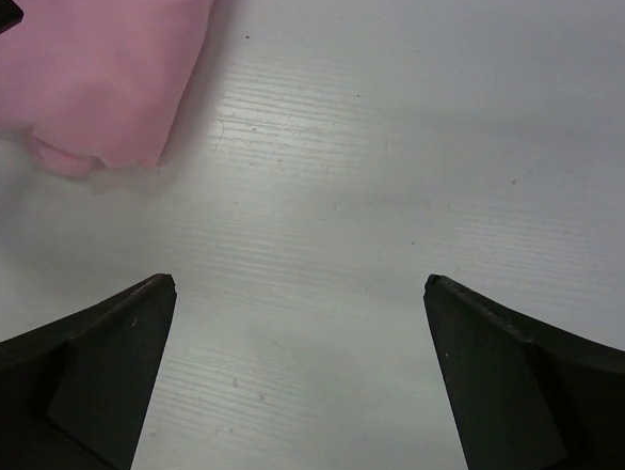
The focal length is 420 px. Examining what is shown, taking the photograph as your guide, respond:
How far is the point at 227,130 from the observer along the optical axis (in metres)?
0.249

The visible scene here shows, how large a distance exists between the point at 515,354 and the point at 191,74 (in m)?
0.237

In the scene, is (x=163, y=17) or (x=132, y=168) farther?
(x=132, y=168)

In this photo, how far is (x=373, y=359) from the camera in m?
0.234

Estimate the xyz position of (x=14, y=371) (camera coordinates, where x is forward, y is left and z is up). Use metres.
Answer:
(0.067, 0.049, -0.022)

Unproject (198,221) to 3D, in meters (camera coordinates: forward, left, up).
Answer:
(0.249, 0.068, 0.008)

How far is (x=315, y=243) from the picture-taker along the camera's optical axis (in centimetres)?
24.0

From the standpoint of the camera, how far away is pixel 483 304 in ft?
0.364

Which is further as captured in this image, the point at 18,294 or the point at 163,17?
the point at 18,294

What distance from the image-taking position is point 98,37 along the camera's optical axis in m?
0.221

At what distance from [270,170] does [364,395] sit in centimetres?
13.7

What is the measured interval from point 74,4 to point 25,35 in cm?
3.2

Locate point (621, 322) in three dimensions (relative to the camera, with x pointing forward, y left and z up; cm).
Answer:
(21.9, -15.8, -4.4)

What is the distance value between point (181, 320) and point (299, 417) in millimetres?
87

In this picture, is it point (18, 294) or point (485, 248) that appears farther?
point (18, 294)

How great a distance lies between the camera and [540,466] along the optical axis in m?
0.081

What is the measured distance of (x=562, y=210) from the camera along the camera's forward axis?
225 millimetres

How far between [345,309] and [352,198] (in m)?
0.062

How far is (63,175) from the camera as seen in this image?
0.855 ft

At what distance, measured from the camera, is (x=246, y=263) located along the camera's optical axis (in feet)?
0.802

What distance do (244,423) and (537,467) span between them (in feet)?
0.622
